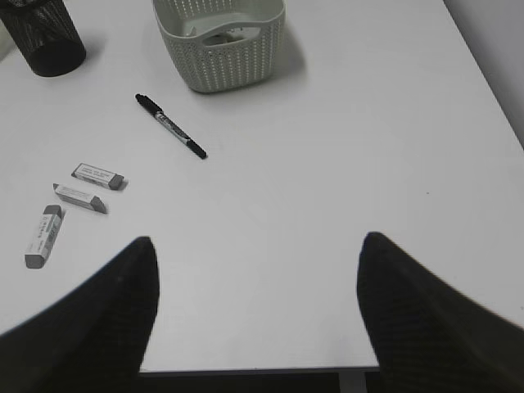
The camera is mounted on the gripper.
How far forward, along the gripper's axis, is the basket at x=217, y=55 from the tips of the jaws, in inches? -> 15.8 inches or so.
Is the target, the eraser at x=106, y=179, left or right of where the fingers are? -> For the eraser at x=106, y=179, it's left.
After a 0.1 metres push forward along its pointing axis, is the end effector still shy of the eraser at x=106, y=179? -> Yes
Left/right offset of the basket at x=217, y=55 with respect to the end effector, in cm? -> About 4.3 centimetres to the left.
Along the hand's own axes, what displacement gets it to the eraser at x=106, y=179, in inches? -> Move 6.2 inches to the left, 4.0 inches down and 11.6 inches forward.
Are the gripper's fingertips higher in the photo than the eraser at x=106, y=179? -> No.
